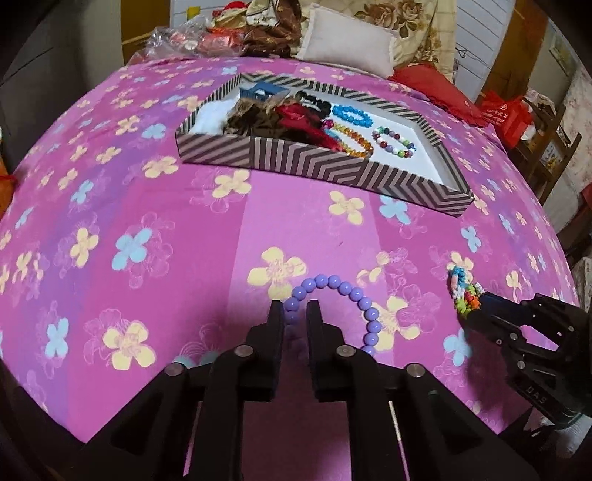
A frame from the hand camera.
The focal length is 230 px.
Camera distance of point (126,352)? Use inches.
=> 4.3in
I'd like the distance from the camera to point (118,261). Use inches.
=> 5.6in
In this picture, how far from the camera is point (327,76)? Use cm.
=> 43.9cm
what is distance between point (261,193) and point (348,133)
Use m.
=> 0.165m
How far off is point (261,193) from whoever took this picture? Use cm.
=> 19.8cm
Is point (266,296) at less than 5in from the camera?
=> No
